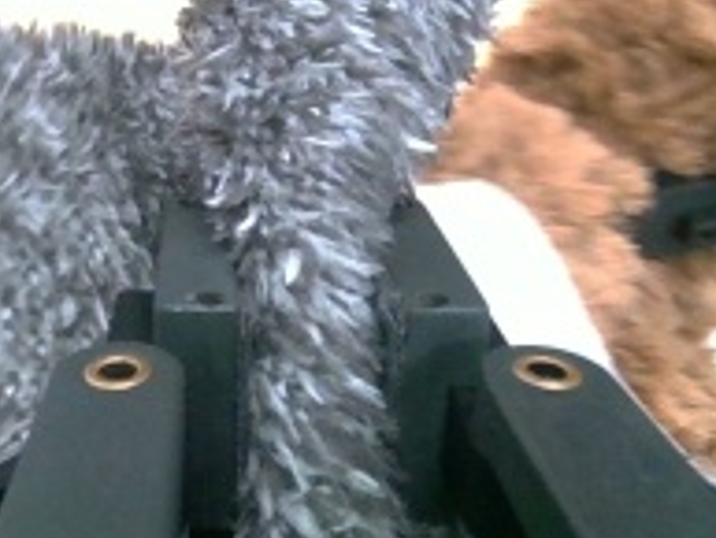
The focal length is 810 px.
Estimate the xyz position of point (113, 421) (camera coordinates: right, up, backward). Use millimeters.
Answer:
(-21, -13, -67)

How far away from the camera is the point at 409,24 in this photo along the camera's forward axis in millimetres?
101

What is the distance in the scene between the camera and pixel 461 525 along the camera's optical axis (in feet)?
0.270

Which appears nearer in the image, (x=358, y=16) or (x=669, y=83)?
(x=358, y=16)

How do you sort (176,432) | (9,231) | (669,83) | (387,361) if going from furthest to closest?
(669,83) > (9,231) > (387,361) > (176,432)

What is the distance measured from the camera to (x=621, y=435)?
2.79 inches

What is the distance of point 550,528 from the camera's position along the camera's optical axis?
6.4 cm

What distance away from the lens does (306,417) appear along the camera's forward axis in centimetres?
8.5

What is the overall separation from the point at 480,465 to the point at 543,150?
110 mm

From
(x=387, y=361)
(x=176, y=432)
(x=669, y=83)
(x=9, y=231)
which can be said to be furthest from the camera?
(x=669, y=83)

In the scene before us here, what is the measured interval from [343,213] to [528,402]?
0.031 metres

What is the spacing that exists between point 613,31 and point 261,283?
0.384 ft

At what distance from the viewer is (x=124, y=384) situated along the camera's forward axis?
73mm

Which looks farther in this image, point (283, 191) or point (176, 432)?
point (283, 191)

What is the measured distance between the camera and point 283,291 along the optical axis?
0.089m

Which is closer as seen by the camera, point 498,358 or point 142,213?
point 498,358

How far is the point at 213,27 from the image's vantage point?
100mm

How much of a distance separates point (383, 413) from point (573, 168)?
106 millimetres

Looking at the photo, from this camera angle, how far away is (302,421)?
0.085 meters

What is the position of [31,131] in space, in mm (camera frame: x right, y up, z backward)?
(-53, 22, -123)

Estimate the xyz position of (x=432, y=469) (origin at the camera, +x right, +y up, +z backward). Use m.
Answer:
(0.007, -0.021, -0.087)

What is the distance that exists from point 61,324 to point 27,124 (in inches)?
1.39

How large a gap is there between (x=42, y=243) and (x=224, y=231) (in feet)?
0.125
